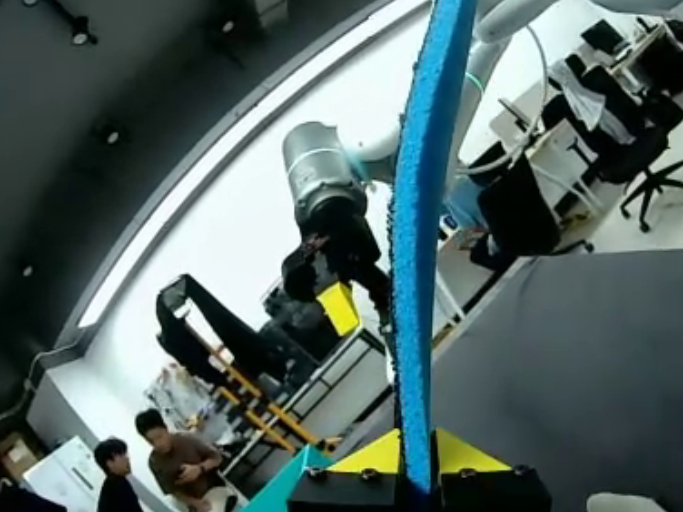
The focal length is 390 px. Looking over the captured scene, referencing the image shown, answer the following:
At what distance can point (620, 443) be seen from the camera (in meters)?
0.274

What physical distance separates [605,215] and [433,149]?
10.350 ft

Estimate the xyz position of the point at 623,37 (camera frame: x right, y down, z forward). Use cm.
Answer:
(314.5, -276.3, 310.2)

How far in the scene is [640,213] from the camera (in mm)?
1834

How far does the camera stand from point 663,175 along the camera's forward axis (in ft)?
5.728

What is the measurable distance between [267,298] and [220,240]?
2.444ft

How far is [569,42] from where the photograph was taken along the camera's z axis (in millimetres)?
3174

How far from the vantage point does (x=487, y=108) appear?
3.149 m

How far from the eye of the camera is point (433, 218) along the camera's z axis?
0.074 meters

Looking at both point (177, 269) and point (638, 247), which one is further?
point (177, 269)

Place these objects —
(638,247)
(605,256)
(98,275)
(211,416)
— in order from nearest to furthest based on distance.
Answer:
(605,256) → (638,247) → (98,275) → (211,416)

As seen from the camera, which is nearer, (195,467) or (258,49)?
(195,467)

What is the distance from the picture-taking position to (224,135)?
2.883 m

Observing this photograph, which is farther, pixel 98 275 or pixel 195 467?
pixel 98 275

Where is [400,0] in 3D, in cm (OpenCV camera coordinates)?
(41.1, -236.9, 296.0)

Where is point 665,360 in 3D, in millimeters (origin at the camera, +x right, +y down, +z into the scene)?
(348, 111, 296)

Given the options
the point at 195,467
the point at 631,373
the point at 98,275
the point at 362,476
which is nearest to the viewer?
the point at 362,476

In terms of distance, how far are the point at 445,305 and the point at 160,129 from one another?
9.371 feet

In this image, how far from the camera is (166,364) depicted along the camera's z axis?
3179 millimetres

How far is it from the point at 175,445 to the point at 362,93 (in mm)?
3124

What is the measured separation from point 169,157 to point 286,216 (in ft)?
3.736

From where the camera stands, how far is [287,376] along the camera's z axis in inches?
105.49

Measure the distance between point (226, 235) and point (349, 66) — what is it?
1862 mm
